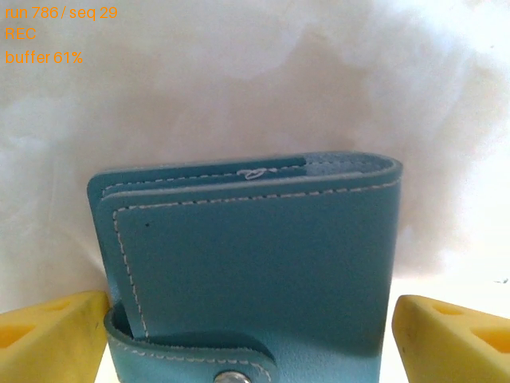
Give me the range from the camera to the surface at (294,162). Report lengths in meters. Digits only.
0.082

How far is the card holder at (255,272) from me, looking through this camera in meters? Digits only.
0.074

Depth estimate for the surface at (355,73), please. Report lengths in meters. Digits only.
0.080

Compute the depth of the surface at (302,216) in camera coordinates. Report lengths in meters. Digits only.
0.070

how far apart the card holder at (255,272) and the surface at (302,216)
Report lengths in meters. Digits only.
0.017

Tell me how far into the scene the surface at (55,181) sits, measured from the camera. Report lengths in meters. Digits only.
0.082

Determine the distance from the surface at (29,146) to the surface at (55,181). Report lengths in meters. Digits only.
0.011

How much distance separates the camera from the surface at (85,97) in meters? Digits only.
0.076

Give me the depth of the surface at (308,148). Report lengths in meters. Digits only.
0.086

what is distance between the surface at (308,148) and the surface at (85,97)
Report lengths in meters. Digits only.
0.058

